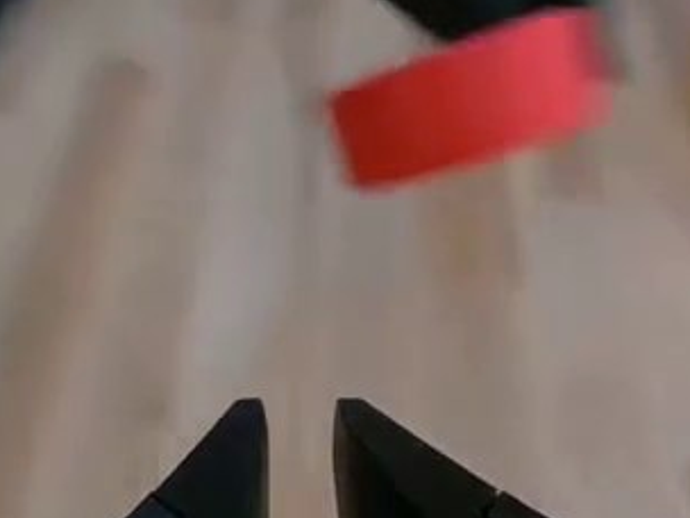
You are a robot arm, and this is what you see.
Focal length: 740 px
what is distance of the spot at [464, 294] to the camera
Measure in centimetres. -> I'd say 30.5cm.
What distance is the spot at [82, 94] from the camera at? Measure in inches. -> Depth: 14.8in.
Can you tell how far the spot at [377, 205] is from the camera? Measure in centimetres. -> 33.6cm or so.
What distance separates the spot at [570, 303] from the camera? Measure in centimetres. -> The depth is 30.6cm.
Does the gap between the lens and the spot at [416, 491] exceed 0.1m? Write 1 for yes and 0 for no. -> 0
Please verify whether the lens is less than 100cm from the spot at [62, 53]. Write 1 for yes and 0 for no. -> 1
